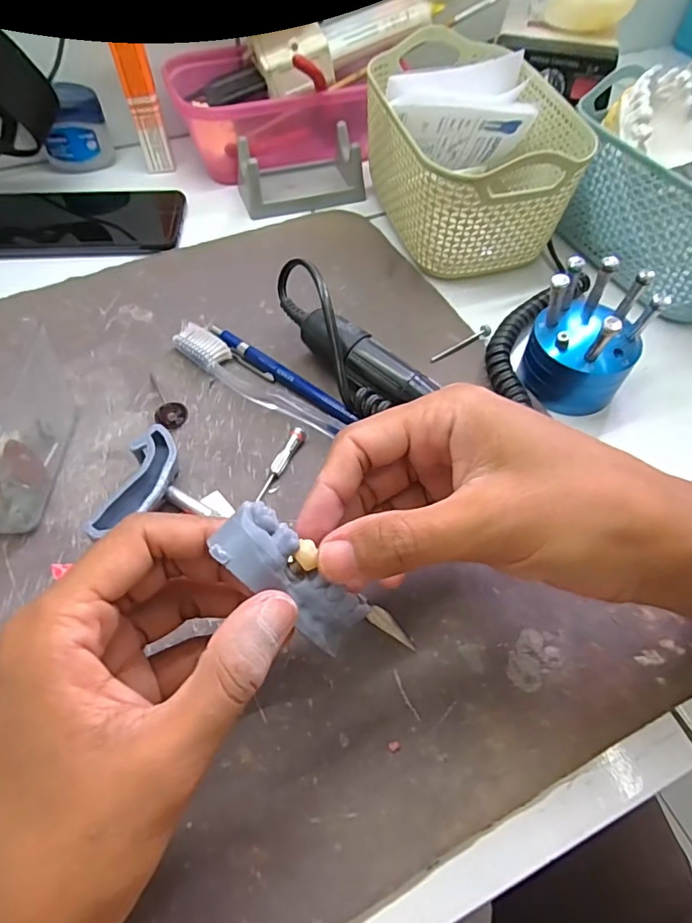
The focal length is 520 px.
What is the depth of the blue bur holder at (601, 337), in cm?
29.3
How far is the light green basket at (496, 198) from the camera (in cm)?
37.6
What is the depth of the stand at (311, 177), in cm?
41.7
